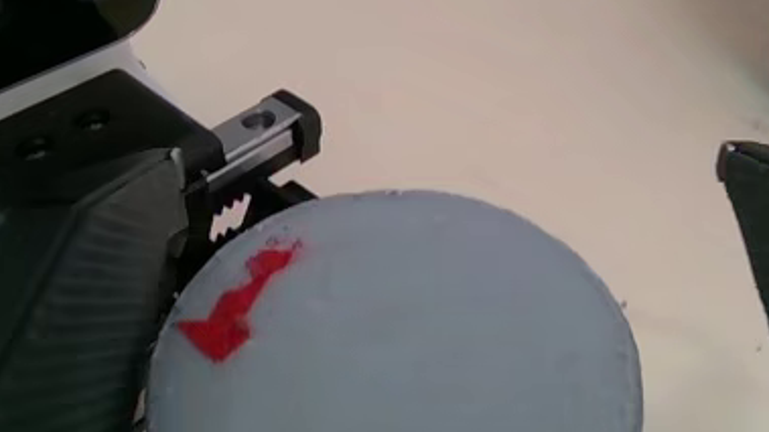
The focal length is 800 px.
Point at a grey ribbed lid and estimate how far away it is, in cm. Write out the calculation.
Location: (416, 426)
Endpoints: (148, 396), (639, 393)
Size in pixels = √((639 − 148)² + (396 − 393)²) = 491 px
Actual size ≈ 4.8 cm
Depth = focal length × actual size ÷ size in pixels = 800 × 4.8 ÷ 491 = 7.8 cm
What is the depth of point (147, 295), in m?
0.084
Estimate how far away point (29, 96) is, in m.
0.134
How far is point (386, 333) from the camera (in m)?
0.084
